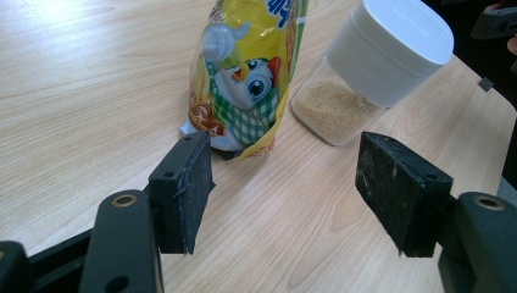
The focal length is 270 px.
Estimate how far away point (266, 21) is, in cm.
14.5
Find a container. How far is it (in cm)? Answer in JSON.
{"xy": [390, 48], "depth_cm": 17.6}
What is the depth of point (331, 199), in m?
0.229
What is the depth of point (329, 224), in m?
0.216
